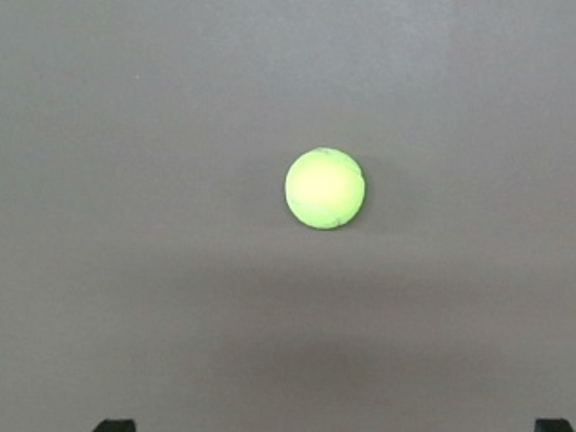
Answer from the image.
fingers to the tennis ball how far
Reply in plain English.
Distance is 38.1cm.
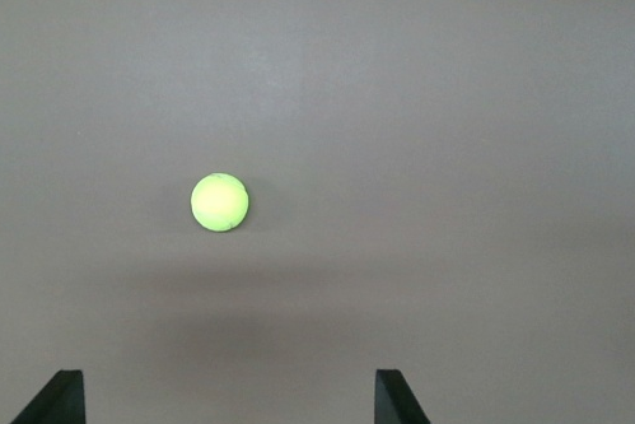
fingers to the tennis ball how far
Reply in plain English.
Distance is 39.3cm.
